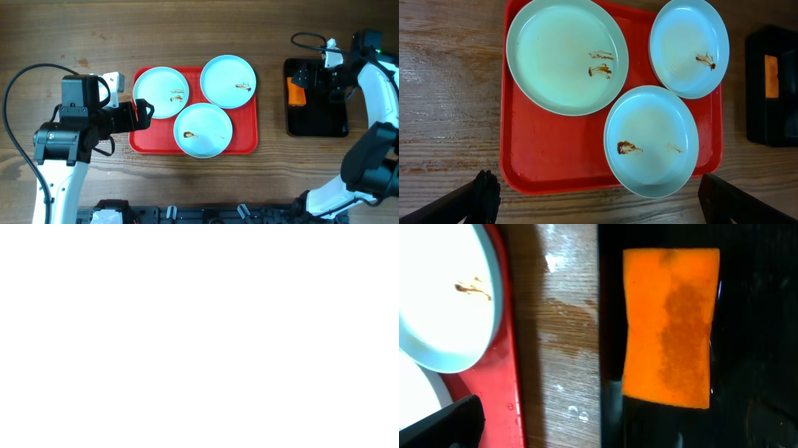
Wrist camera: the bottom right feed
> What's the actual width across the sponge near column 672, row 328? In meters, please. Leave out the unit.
0.048
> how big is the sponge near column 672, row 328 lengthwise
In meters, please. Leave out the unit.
0.094
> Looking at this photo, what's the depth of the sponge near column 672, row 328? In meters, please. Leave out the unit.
0.160
